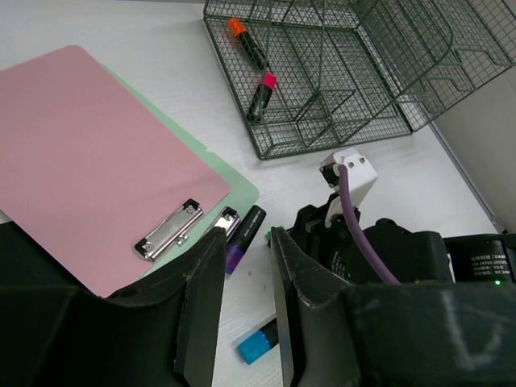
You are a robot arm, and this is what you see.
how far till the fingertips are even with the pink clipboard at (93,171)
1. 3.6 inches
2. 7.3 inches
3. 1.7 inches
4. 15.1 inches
2
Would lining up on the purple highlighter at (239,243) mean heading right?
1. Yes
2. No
2
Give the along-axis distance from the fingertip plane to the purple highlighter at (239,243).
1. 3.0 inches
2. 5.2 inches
2
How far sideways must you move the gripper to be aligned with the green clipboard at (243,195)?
Left by 0.7 inches
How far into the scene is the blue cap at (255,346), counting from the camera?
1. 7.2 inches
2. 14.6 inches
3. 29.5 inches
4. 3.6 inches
2
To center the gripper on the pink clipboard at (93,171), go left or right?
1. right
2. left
2
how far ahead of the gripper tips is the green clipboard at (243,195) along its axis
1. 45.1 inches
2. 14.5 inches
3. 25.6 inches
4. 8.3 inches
4
